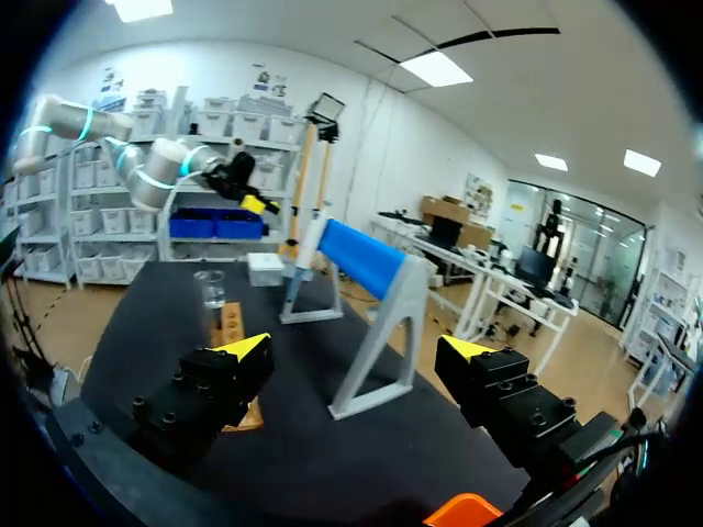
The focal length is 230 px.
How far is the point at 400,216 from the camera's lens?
250.6 centimetres

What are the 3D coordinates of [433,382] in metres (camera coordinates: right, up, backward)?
(0.530, -0.861, -1.363)

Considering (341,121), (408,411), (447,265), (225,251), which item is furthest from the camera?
(447,265)

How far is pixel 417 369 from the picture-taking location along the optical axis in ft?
4.885

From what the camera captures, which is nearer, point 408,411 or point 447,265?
point 408,411

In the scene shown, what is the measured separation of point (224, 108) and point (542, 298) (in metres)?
2.790

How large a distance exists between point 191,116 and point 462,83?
294.6 cm

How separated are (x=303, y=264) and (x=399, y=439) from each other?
1.230 ft

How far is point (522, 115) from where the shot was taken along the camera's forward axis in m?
2.028

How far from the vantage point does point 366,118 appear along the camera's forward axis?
8.251 feet

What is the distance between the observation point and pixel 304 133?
5.943ft

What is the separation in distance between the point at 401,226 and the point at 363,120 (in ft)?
4.714

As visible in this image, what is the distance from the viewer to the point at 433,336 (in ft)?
6.326

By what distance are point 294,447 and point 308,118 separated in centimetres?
194.9

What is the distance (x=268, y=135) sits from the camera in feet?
5.612

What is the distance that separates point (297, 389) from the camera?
0.350 m

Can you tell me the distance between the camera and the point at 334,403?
31.0cm

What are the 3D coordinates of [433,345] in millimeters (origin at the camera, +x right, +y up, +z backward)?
(660, -752, -1805)

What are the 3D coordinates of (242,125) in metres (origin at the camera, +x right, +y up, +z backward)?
(-0.940, 1.086, -1.520)

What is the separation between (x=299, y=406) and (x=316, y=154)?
2485mm

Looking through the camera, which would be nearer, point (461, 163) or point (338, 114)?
point (338, 114)

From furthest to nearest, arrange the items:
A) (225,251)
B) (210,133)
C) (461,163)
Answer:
(461,163), (225,251), (210,133)

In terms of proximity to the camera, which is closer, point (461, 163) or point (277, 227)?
point (277, 227)
